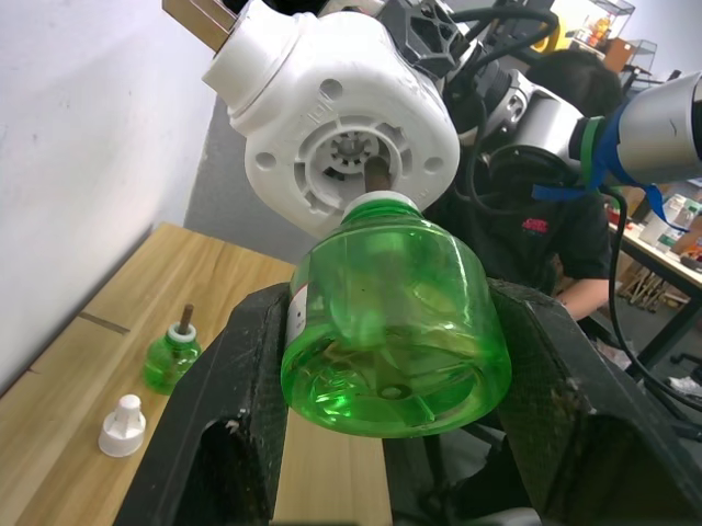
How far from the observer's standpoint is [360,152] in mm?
119

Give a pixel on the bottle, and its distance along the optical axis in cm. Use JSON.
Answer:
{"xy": [385, 328], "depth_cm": 6.6}

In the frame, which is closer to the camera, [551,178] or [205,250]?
[551,178]

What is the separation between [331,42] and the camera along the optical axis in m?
0.10

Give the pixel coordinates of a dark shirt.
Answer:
(550, 220)

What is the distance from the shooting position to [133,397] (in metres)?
0.28

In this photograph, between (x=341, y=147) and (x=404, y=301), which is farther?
(x=341, y=147)

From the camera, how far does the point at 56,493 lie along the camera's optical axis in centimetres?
25.1

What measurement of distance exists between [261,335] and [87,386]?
31.2 centimetres

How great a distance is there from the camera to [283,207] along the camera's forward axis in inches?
4.93

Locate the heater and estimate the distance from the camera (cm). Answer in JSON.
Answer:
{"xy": [339, 119], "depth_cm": 11.0}

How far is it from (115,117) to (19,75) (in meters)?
0.14

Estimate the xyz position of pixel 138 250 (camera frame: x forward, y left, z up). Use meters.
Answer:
(0.486, 0.235, 0.009)

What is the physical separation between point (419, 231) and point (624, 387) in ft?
0.13

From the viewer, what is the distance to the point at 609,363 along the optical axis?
6.4 cm

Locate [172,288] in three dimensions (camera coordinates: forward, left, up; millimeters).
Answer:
(445, 180, -31)

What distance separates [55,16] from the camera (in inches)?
10.79

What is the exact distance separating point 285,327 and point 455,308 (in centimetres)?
3.2

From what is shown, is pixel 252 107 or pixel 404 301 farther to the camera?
pixel 252 107

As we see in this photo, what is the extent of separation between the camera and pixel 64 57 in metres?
0.29
